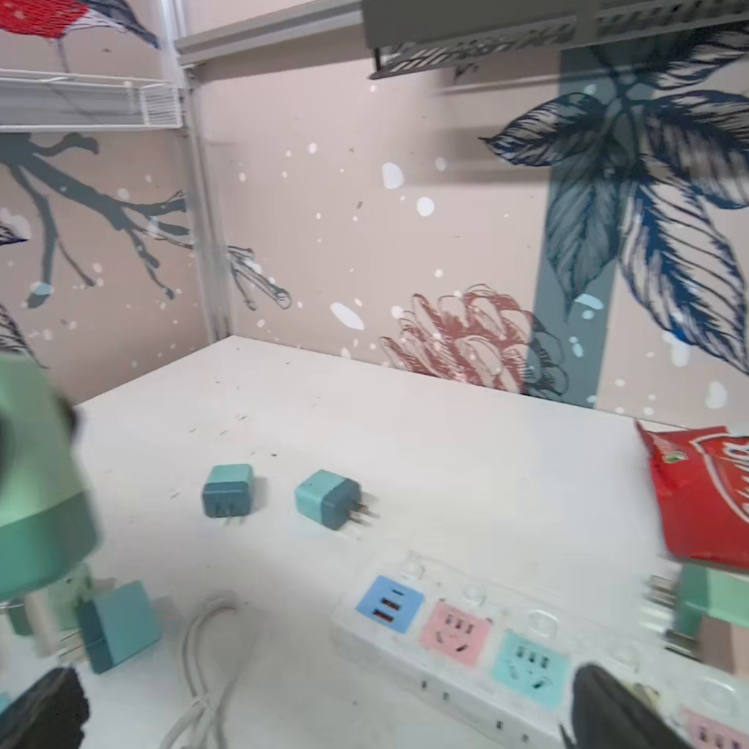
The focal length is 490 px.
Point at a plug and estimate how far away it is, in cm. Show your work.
Position in the image: (325, 496)
Edge pixels: (297, 488), (361, 511)
Size in the image = √((361 - 297)² + (511 - 488)²) = 68 px
Physical size ≈ 6.0 cm
Distance = focal length × physical size / size in the image = 490 × 6.0 / 68 = 43.2 cm
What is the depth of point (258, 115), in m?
0.748
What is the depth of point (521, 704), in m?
0.252
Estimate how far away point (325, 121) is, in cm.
69.2
